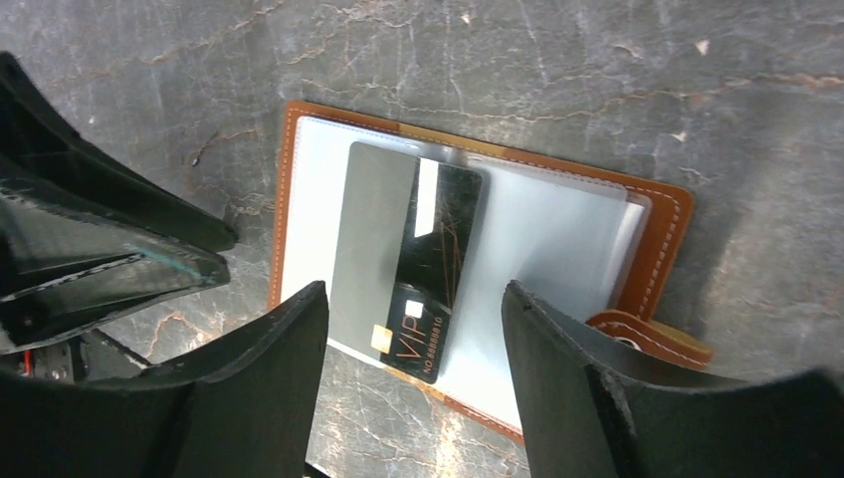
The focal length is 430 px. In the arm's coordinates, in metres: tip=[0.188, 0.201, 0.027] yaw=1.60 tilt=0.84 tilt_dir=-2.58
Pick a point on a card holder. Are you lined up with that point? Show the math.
Card holder: at (663, 199)
Where the gripper would land if lowered straight down: (431, 280)
Gap right in the image ~ 0.072 m
Gap up in the image ~ 0.033 m
Image right, in the arm's axes = (cos(yaw), sin(yaw)) = (cos(1.60), sin(1.60)) = (-0.029, 1.000)
Image up, in the arm's axes = (-sin(yaw), cos(yaw)) = (-1.000, -0.029)
Move = gap right * image right + gap up * image up = 0.072 * (-0.029, 1.000) + 0.033 * (-1.000, -0.029) = (-0.035, 0.071) m
New position = tip + move = (0.188, 0.201) + (-0.035, 0.071) = (0.153, 0.272) m
Distance to move = sqrt((-0.035)**2 + 0.071**2) = 0.079 m
Lined up (within 0.02 m)? 0.079 >= 0.02, so no
